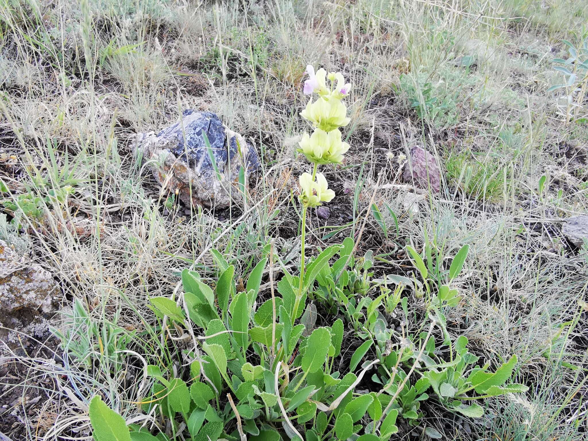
> From this vantage point, how far off is the green leaf at <241, 320>?
Around 49.6 cm.
> What depth does the camera see the plant stem at <301, 264> at?
Around 47.8 cm.
> How far back from the lens is the small yellowish flower head at <323, 146>?
Around 43.3 cm.
> Work out how far the grey rock at <195, 160> is from the camera's viewpoint.
Around 72.7 cm.
> Estimate how far the pink rock at <422, 170> lies from the green leaf at <241, 320> in the physical scene.
Around 49.2 cm.
> What's the 3D distance the plant stem at <301, 264> to the grey rock at <195, 160>?
Around 32.4 cm.
> Compute the depth of the pink rock at <422, 170> in camera coordinates.
Around 84.8 cm.
